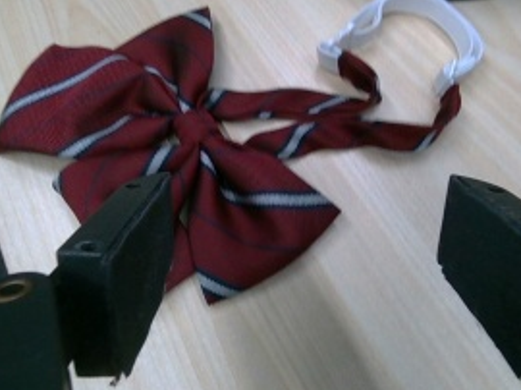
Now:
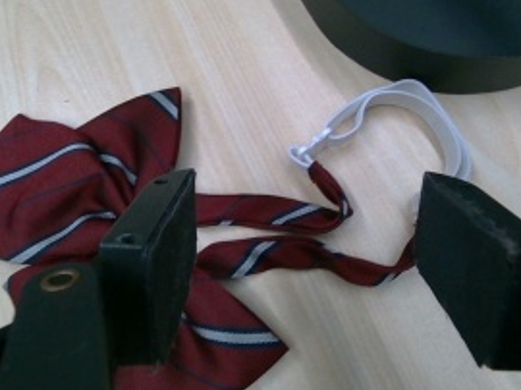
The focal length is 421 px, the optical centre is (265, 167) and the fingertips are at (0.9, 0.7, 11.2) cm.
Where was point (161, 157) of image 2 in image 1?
[199, 65]
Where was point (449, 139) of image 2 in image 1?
[459, 30]
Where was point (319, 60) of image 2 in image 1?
out of view
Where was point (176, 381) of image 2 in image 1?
[233, 249]
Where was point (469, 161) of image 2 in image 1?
[480, 47]
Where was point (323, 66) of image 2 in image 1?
out of view
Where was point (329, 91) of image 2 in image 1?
[343, 6]
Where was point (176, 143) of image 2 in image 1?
[211, 53]
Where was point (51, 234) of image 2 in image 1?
[97, 130]
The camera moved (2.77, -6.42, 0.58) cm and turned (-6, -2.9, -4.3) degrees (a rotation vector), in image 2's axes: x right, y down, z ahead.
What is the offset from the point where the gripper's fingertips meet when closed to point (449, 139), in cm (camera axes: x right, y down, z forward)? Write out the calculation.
Match in image 1: (459, 30)
Lens distortion: small
Without the rotation = (459, 30) rotated by (6, 2.9, 4.3) degrees = (506, -8)
Disparity in y = -8 - 139 = -147 px
Pixels from centre = -8 - 167 = -175 px
Depth = (focal length * move down - pixels from centre * move ahead) / disparity = (421 * (-6.42) - (-175) * 0.58) / (-147) = (-2702.82 - (-101.5)) / (-147) = -2601.32 / (-147) = 17.7 cm
Right of the camera = (x - centre x) * depth / focal length = (449 - 265) * 17.7 / 421 = 7.7 cm
Down from the camera = (y - centre y) * depth / focal length = (139 - 167) * 17.7 / 421 = -1.2 cm
From the fingertips = (right, down, depth) - fingertips = (7.7, -1.2, 17.7) - (0.9, 0.7, 11.2) = (6.8, -1.9, 6.5) cm
Is that point where the fingertips would close? no
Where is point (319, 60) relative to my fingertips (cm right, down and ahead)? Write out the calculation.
Match in image 1: out of view, so can't triangulate
Depth by eye: about 19.7 cm
Right of the camera = (x - centre x) * depth / focal length = (319 - 265) * 19.7 / 421 = 2.5 cm
Down from the camera = (y - centre y) * depth / focal length = (60 - 167) * 19.7 / 421 = -5.0 cm
From the fingertips = (right, down, depth) - fingertips = (2.5, -5.0, 19.7) - (0.9, 0.7, 11.2) = (1.6, -5.7, 8.5) cm
Is that point where the fingertips would close? no
